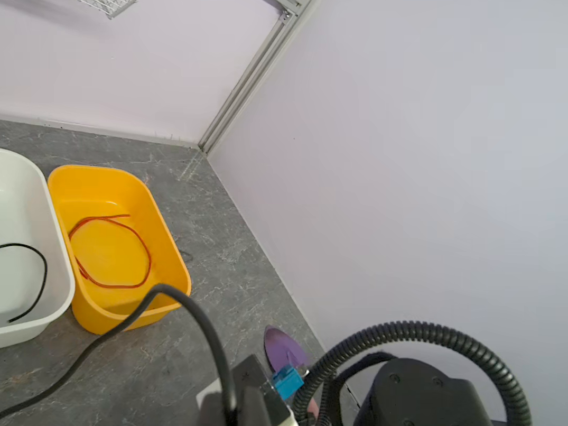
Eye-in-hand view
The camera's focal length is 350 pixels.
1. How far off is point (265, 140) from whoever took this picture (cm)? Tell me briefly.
From the viewpoint of this photo, point (265, 140) is 87.1 cm away.
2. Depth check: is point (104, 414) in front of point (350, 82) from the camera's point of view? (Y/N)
Y
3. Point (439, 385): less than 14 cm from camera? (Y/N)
N
